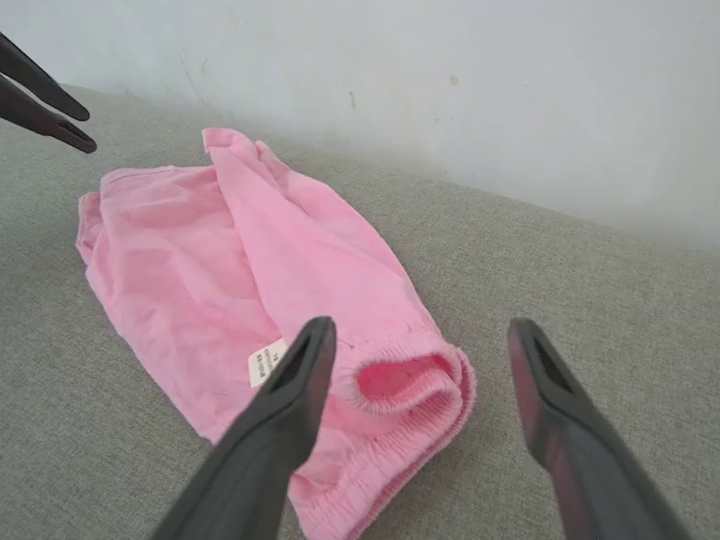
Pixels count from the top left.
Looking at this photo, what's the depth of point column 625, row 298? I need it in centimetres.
Approximately 28.8 centimetres.
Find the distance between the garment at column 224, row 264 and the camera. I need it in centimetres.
Close to 30.7 centimetres.
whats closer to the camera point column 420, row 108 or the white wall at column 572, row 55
The closer one is the white wall at column 572, row 55.
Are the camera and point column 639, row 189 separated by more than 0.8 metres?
no
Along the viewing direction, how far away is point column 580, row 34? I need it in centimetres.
Around 34.4 centimetres.
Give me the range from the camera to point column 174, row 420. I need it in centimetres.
Close to 24.9 centimetres.
